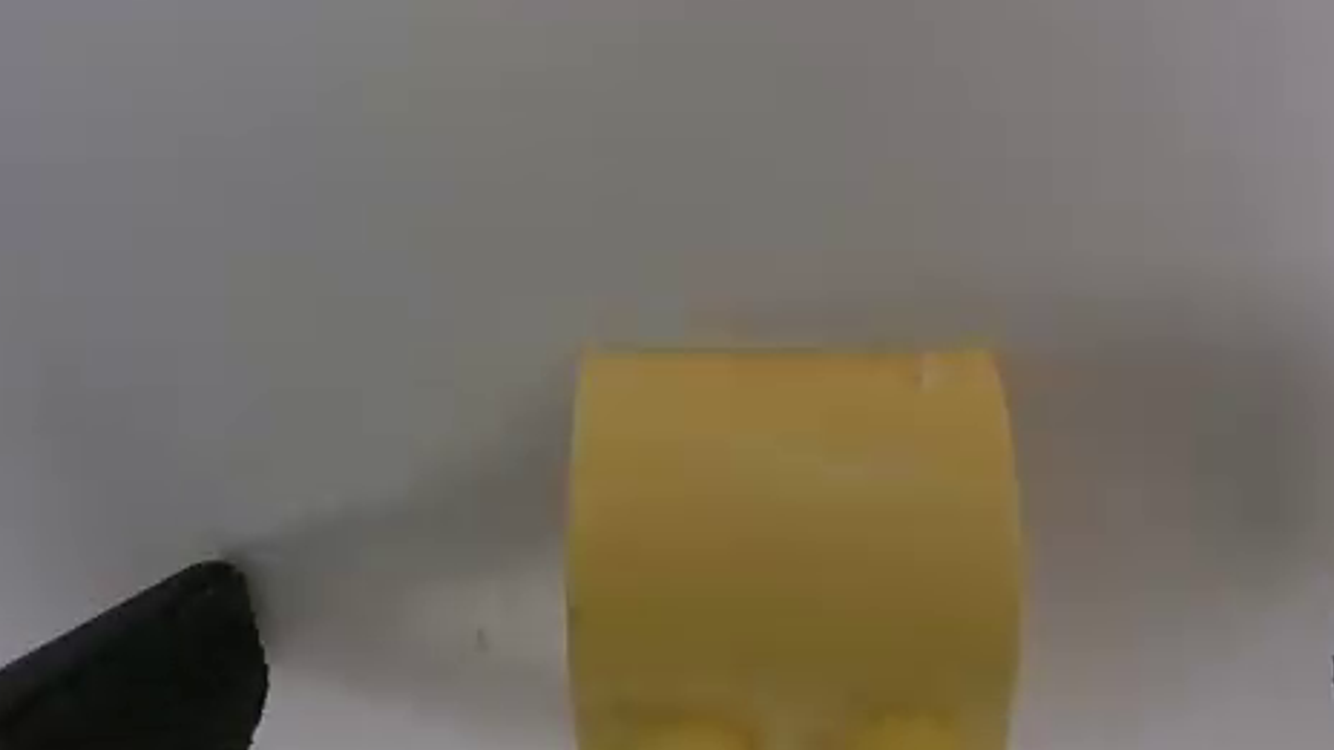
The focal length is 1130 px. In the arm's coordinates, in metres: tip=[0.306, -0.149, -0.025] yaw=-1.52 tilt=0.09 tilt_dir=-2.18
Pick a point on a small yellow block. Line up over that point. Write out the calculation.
Small yellow block: pixel (792, 510)
Spot straight below the gripper: (806, 621)
Gap right in the image ≈ -0.001 m
Gap up in the image ≈ 0.019 m
Image right, in the arm's axes = (cos(yaw), sin(yaw)) = (cos(-1.52), sin(-1.52)) = (0.051, -0.999)
Image up, in the arm's axes = (-sin(yaw), cos(yaw)) = (0.999, 0.051)
Move = gap right × image right + gap up × image up = -0.001 × (0.051, -0.999) + 0.019 × (0.999, 0.051) = (0.019, 0.002) m
Goal = tip + move = (0.306, -0.149) + (0.019, 0.002) = (0.325, -0.147) m
Distance to move = √(0.019² + 0.002²) = 0.019 m
Lined up to begin with (within 0.02 m)? 0.019 < 0.02, so yes
